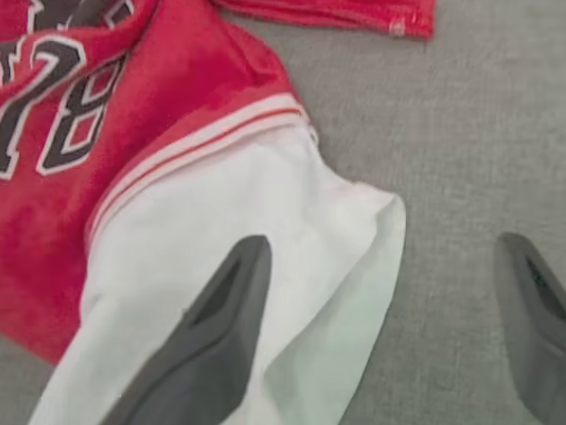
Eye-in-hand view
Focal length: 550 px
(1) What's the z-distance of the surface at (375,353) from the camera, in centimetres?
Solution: It's 18 cm away.
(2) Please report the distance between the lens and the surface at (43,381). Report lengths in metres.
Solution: Roughly 0.22 m from the viewpoint.
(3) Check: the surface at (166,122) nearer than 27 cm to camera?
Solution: Yes.
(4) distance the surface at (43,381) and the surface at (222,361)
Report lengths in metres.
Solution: About 0.16 m, straight-line.
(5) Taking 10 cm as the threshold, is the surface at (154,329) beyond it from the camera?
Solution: Yes.
